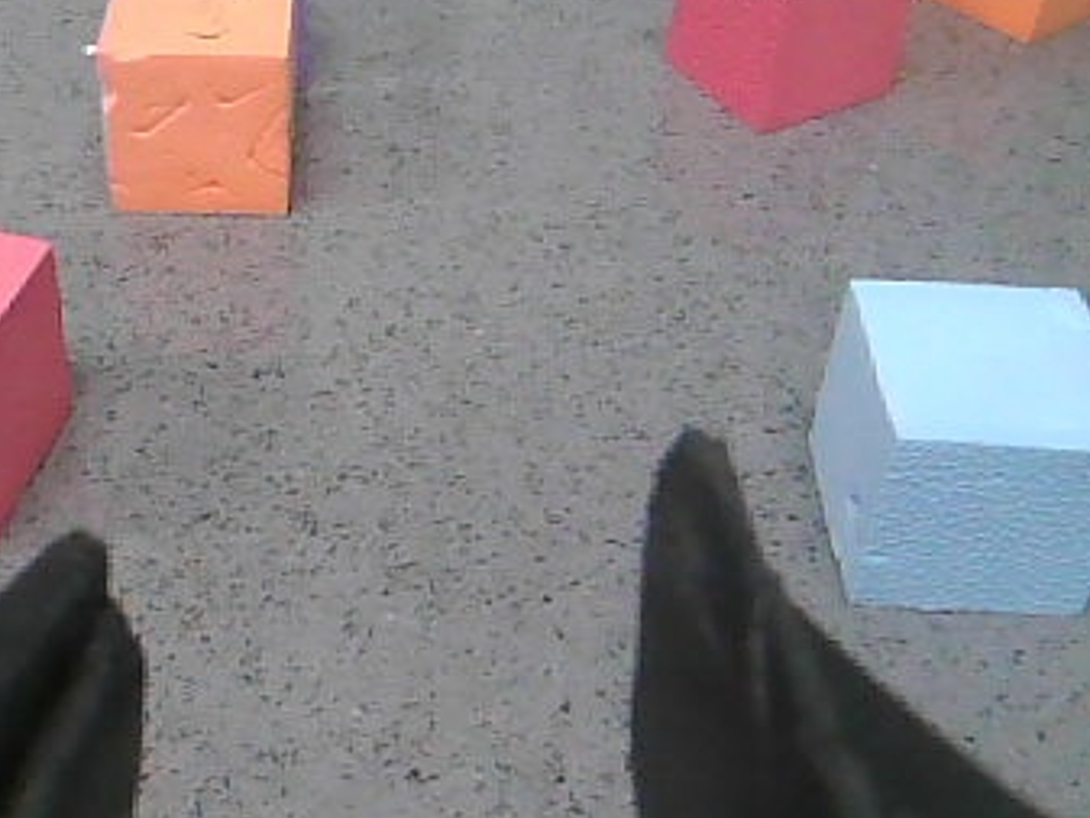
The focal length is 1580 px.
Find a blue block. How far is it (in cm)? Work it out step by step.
Pixel: (978, 444)
Opposite edges: (975, 608), (987, 285)
Apparent size = sqrt((987 - 975)^2 + (608 - 285)^2) = 323 px
True size: about 8.3 cm
Depth = focal length * true size / apparent size = 1580 * 8.3 / 323 = 40.6 cm
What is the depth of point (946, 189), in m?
0.556
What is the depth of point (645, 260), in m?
0.521
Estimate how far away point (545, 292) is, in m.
0.506
